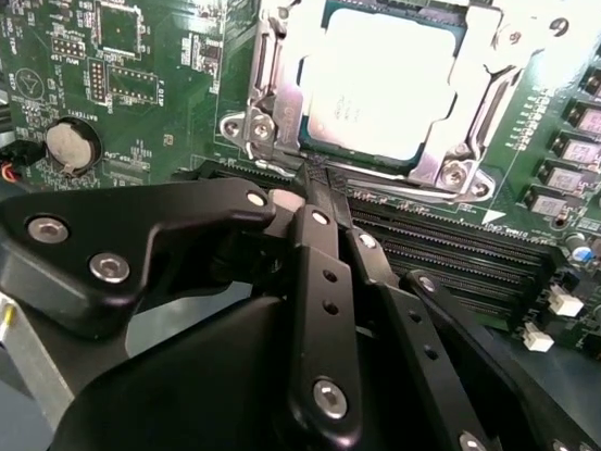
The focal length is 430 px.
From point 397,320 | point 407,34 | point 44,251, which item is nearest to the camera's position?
point 44,251

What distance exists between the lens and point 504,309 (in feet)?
0.597

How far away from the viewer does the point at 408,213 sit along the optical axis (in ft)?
0.551

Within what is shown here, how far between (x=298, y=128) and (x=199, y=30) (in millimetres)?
47

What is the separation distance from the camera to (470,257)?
0.173m

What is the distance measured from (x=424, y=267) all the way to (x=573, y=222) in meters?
0.056

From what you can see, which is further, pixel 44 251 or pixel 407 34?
pixel 407 34

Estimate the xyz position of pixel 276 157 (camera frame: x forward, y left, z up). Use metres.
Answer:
(0.161, 0.009, 0.026)

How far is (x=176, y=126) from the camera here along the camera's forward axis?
0.165 meters

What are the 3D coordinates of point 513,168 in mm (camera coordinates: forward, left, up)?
(153, -74, 20)

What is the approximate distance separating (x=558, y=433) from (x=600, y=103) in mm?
103

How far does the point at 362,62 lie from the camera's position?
13.5cm

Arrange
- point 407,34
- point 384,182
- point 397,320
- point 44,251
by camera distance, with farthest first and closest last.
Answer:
point 384,182, point 407,34, point 397,320, point 44,251

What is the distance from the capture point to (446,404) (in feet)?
0.237

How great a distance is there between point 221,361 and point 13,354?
0.115ft

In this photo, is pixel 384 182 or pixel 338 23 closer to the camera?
pixel 338 23

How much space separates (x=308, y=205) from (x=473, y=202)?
7.5 cm

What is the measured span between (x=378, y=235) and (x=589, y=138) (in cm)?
7.7

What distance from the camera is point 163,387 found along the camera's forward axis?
0.061 m

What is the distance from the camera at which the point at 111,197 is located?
8.5 centimetres

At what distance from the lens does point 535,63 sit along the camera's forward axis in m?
0.134

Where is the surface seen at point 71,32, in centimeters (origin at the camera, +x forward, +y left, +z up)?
(15.2, 8.4, 7.1)

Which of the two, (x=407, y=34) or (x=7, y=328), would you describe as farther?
(x=407, y=34)
